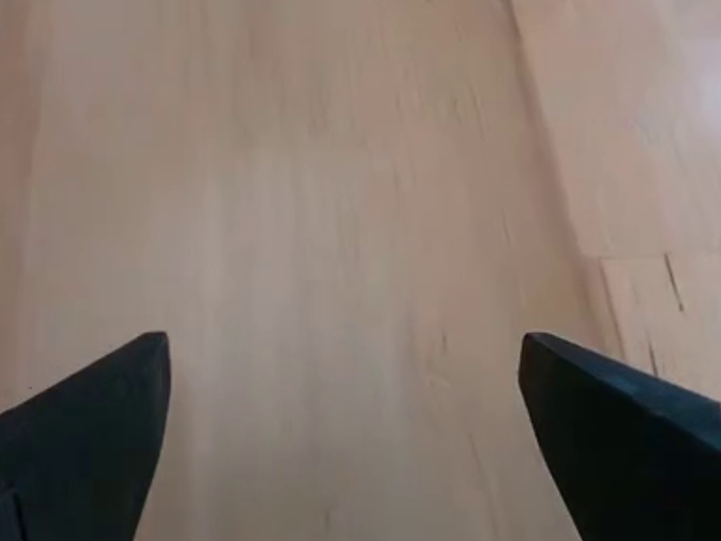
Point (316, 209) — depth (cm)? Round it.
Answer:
Approximately 14 cm
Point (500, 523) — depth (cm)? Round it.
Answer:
Approximately 12 cm
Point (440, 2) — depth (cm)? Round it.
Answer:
Approximately 17 cm
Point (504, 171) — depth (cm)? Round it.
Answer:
Approximately 15 cm
